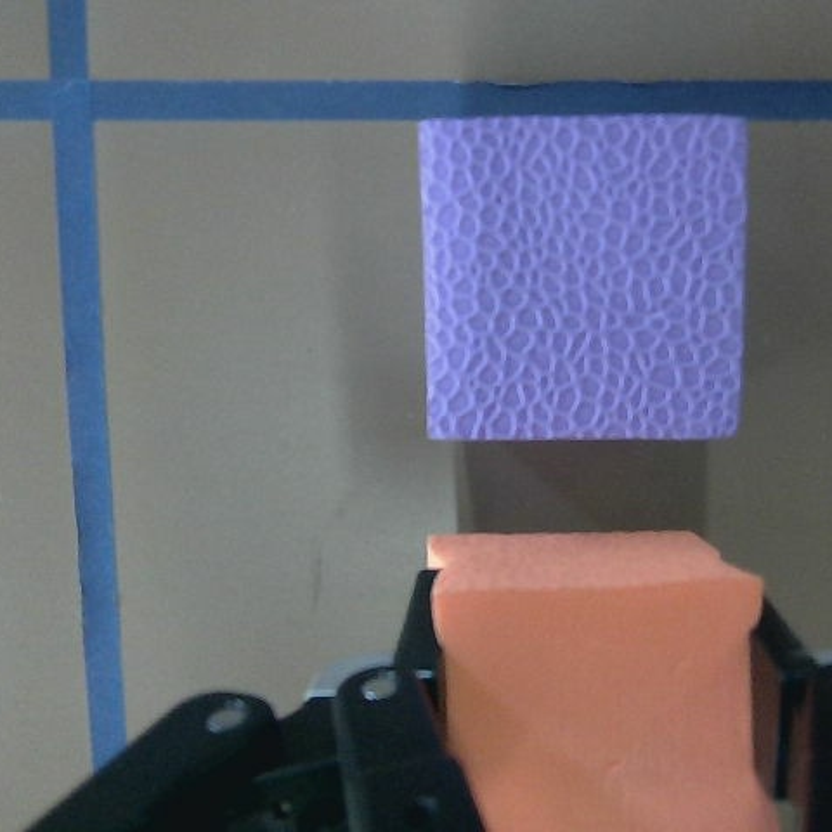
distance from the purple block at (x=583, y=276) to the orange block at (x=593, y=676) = 2.9 inches.
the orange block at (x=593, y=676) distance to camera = 5.7 inches.
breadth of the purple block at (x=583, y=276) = 2.3 inches.
